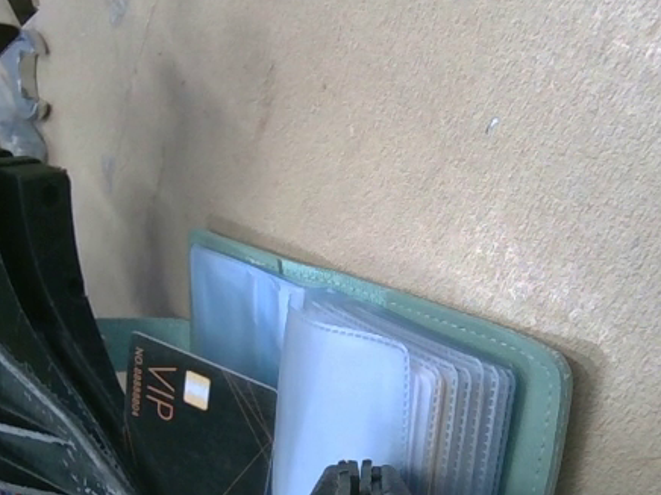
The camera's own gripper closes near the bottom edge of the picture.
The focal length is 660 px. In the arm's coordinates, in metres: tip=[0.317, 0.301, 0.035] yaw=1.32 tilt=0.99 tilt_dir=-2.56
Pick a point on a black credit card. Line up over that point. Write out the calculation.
Black credit card: pixel (202, 444)
Spot straight below the gripper: (451, 461)
Offset right in the picture ~ -0.077 m
Offset up in the picture ~ -0.007 m (measured parallel to the ground, though from here the point appears above the landing spot)
Picture right, in the arm's axes = (cos(yaw), sin(yaw)) = (cos(1.32), sin(1.32)) = (0.248, 0.969)
Picture up, in the arm's axes = (-sin(yaw), cos(yaw)) = (-0.969, 0.248)
Move = offset right * picture right + offset up * picture up = -0.077 * (0.248, 0.969) + (-0.007) * (-0.969, 0.248) = (-0.012, -0.076) m
Target = tip + move = (0.317, 0.301) + (-0.012, -0.076) = (0.305, 0.225) m
Distance to move = sqrt((-0.012)**2 + (-0.076)**2) = 0.077 m
Already lined up (within 0.02 m)? 0.077 >= 0.02, so no
